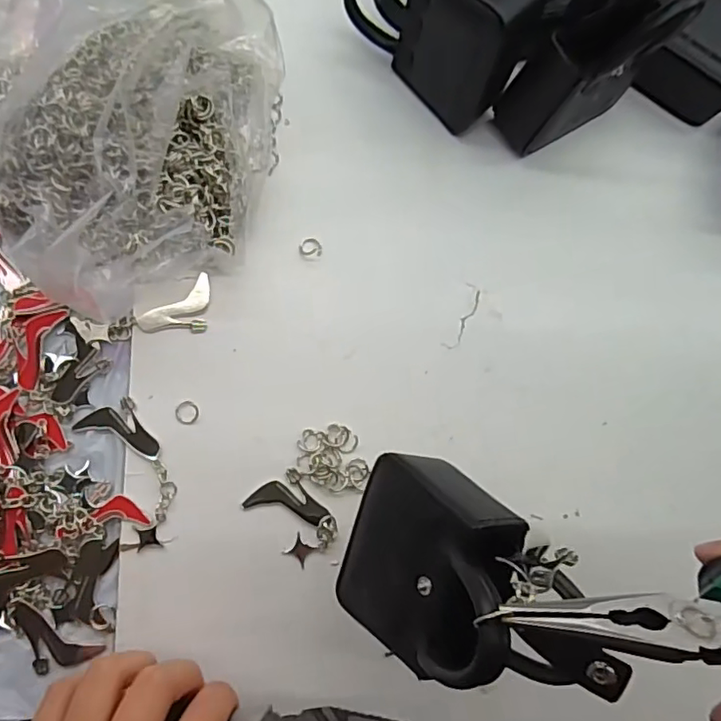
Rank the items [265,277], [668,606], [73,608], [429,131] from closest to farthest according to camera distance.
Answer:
[668,606], [73,608], [265,277], [429,131]

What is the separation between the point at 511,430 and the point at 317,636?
15.6 centimetres

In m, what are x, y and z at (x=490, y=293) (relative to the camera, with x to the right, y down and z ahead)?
(0.073, -0.037, 0.352)

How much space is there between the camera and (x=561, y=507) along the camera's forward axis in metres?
0.328

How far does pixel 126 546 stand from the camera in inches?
10.71

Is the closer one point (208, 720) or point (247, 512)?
point (208, 720)

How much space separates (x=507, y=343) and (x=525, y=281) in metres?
0.041

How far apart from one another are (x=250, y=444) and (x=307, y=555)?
0.066 meters

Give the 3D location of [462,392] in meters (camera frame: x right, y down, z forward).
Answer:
(0.056, 0.020, 0.334)

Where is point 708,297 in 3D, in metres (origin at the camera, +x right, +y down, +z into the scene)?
(0.205, -0.035, 0.379)

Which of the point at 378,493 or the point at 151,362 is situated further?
the point at 151,362

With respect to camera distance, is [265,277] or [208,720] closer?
[208,720]

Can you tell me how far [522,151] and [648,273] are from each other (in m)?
0.107

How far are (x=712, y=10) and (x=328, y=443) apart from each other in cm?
33.8

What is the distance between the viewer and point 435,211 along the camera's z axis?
0.355 meters

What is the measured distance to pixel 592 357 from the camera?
35.5 cm

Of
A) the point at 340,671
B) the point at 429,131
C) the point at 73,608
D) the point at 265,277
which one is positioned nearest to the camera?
the point at 73,608

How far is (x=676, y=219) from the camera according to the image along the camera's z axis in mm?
399

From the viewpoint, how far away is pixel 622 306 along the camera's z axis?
371 mm

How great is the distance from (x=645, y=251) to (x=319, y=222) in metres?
0.203

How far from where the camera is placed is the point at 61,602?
259 mm

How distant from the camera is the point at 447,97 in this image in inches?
14.09

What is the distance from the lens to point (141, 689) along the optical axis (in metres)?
0.212
